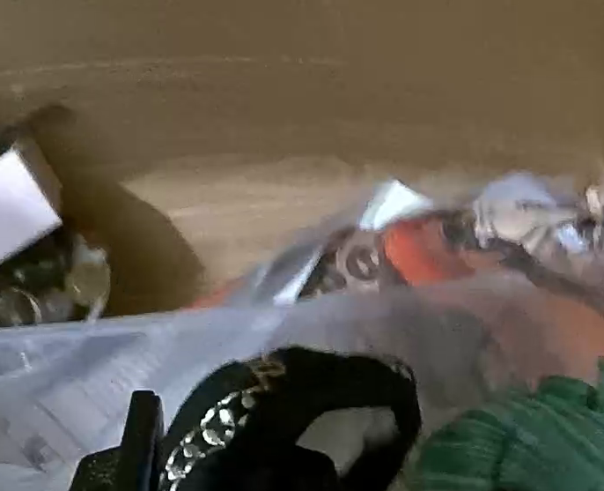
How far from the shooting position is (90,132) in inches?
9.61

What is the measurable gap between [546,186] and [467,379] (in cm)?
19.9

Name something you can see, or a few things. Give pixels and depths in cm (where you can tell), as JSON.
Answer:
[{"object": "silver chain", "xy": [221, 425]}, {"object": "glove", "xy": [560, 452], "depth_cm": 12.2}]

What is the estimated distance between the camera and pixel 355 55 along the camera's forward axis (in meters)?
0.274

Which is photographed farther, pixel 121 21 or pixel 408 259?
pixel 408 259

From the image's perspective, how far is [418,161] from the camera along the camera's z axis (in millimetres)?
336

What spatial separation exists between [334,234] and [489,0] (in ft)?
0.558

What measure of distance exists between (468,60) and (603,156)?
19.1 centimetres

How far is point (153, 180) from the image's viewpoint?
27.4 cm

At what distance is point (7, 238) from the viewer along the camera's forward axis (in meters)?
0.179

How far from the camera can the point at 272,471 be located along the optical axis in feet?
0.272

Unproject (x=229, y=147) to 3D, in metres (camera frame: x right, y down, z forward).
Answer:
(-0.037, -0.052, 0.281)

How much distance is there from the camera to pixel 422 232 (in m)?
0.369

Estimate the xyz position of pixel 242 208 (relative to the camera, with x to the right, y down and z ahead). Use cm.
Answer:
(-3.4, -2.1, 30.7)

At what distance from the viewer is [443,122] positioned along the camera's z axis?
0.324m

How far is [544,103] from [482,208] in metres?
0.090

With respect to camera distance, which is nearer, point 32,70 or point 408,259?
point 32,70

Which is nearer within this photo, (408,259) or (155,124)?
(155,124)
